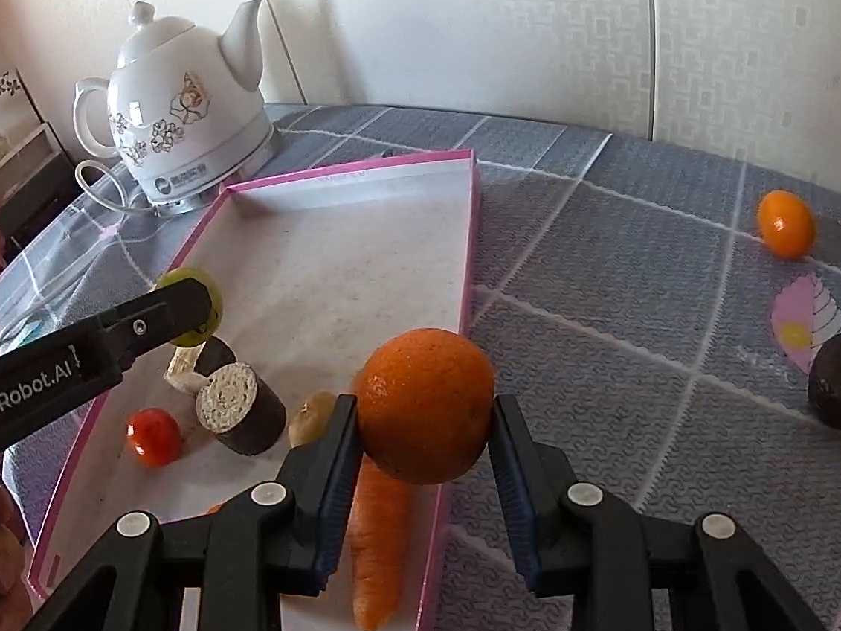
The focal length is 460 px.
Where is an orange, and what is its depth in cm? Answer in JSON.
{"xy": [424, 388], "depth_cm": 10.7}
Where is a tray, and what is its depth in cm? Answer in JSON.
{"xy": [333, 260], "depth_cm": 26.9}
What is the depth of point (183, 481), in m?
0.18
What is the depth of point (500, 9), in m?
0.30
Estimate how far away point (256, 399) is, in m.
0.18
